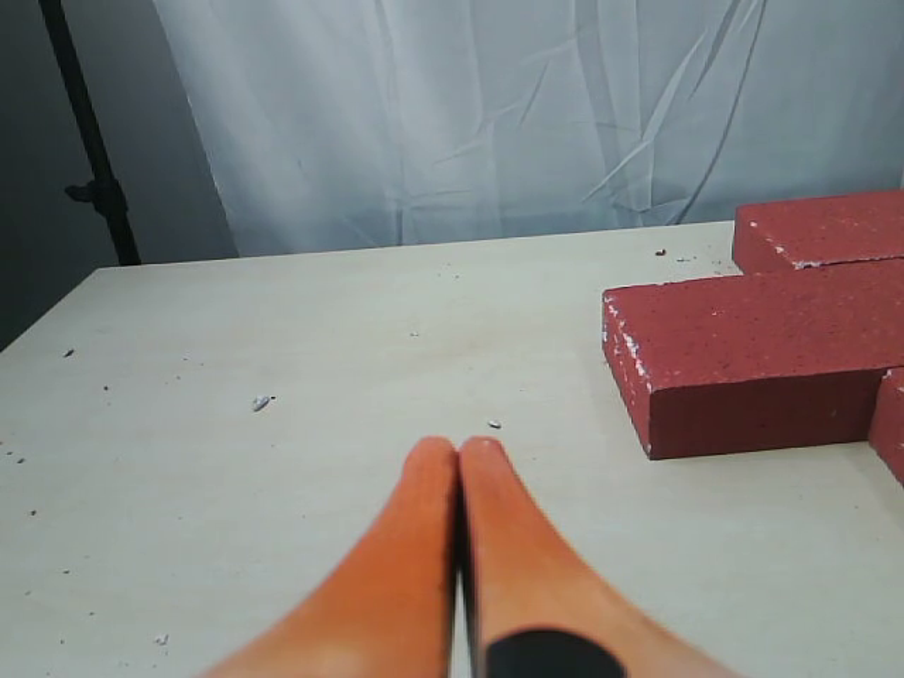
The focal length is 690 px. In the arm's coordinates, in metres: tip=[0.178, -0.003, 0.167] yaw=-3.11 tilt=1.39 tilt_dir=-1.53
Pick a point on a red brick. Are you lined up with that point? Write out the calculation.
Red brick: at (886, 431)
Spot straight below the gripper: below the picture
Gap right in the picture ≈ 0.221 m
Gap up in the picture ≈ 0.199 m
Picture right, in the arm's axes = (cos(yaw), sin(yaw)) = (cos(-3.11), sin(-3.11)) = (-1.000, -0.032)
Picture up, in the arm's axes = (-sin(yaw), cos(yaw)) = (0.032, -1.000)
Move = gap right * picture right + gap up * picture up = 0.221 * (-1.000, -0.032) + 0.199 * (0.032, -1.000) = (-0.215, -0.206) m
Goal = tip + move = (0.178, -0.003) + (-0.215, -0.206) = (-0.037, -0.209) m
Length of the move = sqrt((-0.215)^2 + (-0.206)^2) = 0.298 m
Lined up (within 0.02 m)? 0.298 >= 0.02, so no
